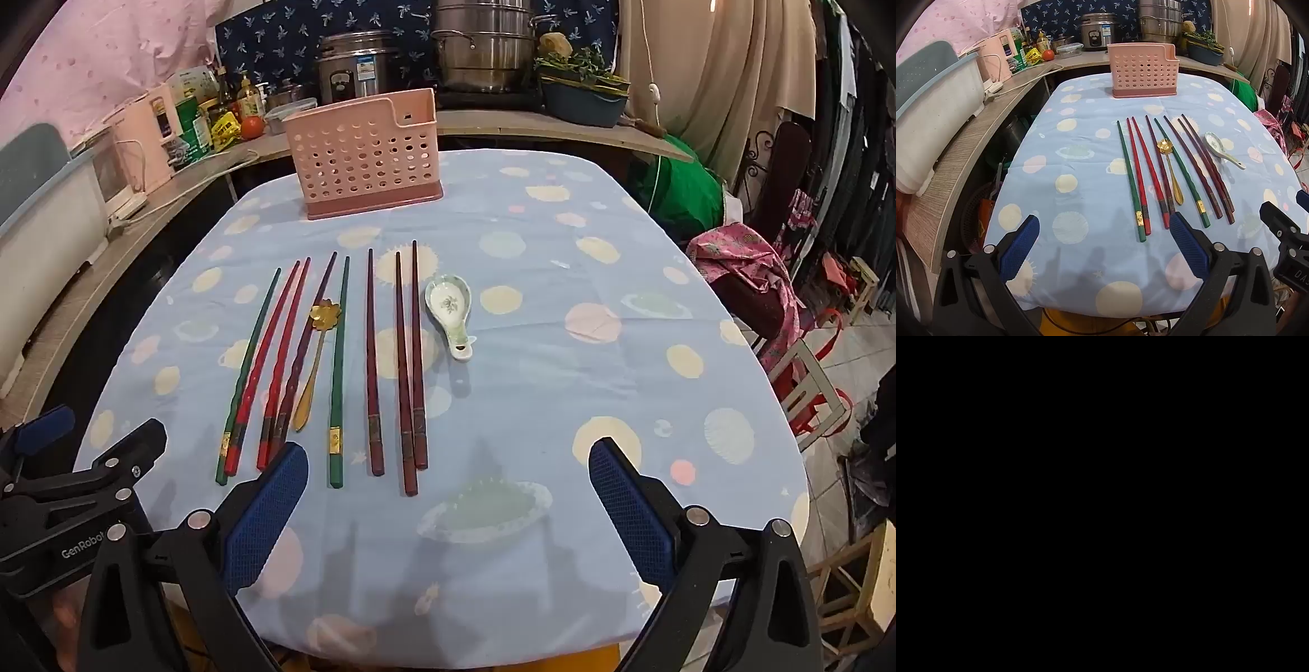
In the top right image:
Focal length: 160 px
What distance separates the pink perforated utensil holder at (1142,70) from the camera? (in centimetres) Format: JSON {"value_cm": 33.2}
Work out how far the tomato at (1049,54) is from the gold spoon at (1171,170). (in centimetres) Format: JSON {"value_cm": 92.1}
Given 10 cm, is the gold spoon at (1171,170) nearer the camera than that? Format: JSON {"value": false}
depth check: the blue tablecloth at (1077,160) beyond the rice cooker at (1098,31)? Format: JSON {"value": false}
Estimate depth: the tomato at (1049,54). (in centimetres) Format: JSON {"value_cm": 71.4}
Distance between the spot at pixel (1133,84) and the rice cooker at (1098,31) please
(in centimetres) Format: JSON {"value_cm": 62.7}
